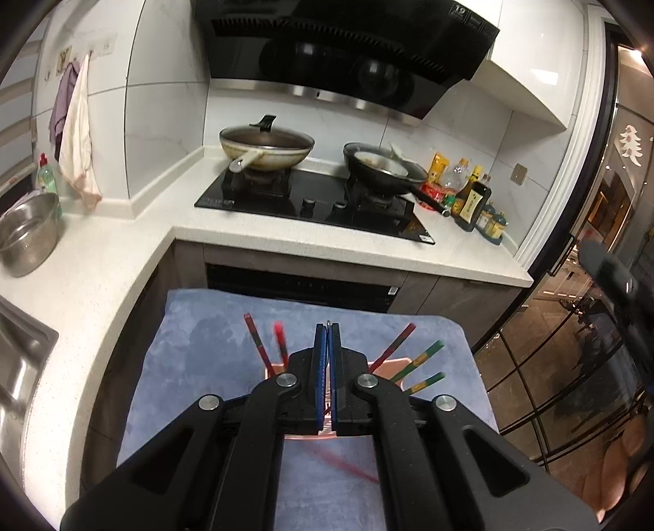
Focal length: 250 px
### Say which is more distant from the camera: the pink utensil holder at x=394, y=363 or the lidded wok at x=265, y=149.
Options: the pink utensil holder | the lidded wok
the lidded wok

### Given the surface at x=225, y=378 and the surface at x=155, y=123, return the one closer to the camera.
Options: the surface at x=155, y=123 | the surface at x=225, y=378
the surface at x=225, y=378

### depth from camera for the black hob at x=310, y=204
Options: 28.2 inches | 41.6 inches
28.2 inches

### Which one is more distant from the lens: the surface at x=241, y=88 or the white L-shaped counter at x=122, y=245?
Options: the white L-shaped counter at x=122, y=245 | the surface at x=241, y=88
the surface at x=241, y=88

### Distance from camera to the surface at x=222, y=422: does it exceed 5 inches?
Options: No | Yes
No

